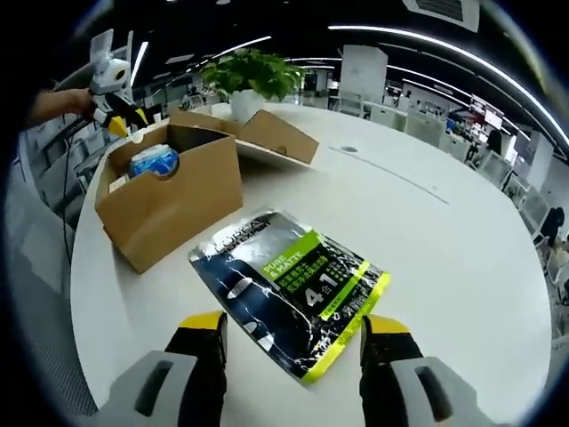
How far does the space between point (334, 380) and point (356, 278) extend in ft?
0.295

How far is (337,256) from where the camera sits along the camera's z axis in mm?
175

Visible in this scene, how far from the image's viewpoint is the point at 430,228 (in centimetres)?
21.5

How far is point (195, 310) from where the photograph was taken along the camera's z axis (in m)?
0.129

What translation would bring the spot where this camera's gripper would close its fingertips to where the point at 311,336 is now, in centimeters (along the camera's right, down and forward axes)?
(0.2, 2.3, -0.8)

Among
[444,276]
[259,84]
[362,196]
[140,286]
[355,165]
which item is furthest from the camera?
[259,84]

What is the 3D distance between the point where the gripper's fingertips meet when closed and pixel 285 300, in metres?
0.021

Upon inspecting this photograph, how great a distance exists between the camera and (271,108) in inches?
34.88

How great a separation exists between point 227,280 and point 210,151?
0.121 m

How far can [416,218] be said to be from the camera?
0.230 metres

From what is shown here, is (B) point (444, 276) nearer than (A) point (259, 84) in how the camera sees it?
Yes

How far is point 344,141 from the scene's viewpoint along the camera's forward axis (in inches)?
17.76

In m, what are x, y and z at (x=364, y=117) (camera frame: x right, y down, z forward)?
(1.195, -1.852, 2.601)

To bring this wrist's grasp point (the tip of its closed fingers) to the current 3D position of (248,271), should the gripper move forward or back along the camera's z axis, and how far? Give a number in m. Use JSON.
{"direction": "forward", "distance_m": 0.030}

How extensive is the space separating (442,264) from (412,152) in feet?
1.520

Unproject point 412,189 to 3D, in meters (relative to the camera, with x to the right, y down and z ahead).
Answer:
(0.218, -0.070, 0.290)

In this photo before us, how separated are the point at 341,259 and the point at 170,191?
0.568ft

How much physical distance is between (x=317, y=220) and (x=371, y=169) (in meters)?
0.199

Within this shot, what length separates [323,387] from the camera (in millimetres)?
93

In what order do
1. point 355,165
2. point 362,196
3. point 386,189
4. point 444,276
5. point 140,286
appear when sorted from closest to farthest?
point 140,286
point 444,276
point 362,196
point 386,189
point 355,165

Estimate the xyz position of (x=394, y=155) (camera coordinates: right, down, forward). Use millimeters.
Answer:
(266, -193, 420)

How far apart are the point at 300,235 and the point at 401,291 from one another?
0.382 ft

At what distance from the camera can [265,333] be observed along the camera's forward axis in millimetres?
120

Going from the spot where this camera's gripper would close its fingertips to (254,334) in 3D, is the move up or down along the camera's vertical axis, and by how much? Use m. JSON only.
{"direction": "down", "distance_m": 0.022}

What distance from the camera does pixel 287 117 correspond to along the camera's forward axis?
671 mm

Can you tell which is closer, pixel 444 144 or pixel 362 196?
pixel 362 196
